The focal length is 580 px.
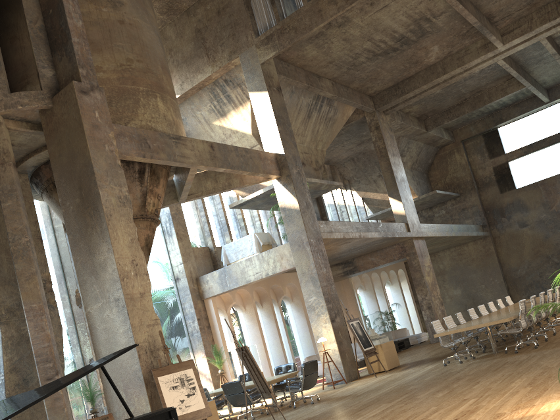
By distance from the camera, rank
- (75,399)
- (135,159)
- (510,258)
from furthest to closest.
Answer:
(75,399) → (510,258) → (135,159)

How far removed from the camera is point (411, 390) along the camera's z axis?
10292 millimetres

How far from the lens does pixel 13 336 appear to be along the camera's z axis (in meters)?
11.0

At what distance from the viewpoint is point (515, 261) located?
1109 inches

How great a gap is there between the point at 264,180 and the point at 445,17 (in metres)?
7.48

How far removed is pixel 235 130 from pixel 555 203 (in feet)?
55.0

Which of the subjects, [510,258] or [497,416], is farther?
[510,258]

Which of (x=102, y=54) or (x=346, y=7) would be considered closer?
(x=102, y=54)

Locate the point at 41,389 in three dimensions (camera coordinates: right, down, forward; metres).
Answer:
(-1.10, 0.82, 2.55)

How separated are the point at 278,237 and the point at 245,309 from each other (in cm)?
382

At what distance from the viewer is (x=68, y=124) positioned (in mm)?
9904

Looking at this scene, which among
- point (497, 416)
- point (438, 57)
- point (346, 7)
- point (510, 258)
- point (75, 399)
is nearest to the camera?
point (497, 416)

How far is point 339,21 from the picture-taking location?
16.5m

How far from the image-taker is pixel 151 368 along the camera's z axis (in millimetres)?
8917

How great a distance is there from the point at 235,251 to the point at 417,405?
10.2 metres

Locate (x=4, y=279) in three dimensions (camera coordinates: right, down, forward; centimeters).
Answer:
(-549, 137, 1124)

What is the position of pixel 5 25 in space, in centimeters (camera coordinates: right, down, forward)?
(-571, -380, 1244)

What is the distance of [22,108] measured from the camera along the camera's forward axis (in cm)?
992

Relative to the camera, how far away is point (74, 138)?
9805 mm

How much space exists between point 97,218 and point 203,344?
8.77 meters

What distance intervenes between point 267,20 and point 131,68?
5.25 meters

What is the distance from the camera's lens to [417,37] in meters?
18.8

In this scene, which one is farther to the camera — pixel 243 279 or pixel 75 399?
pixel 75 399
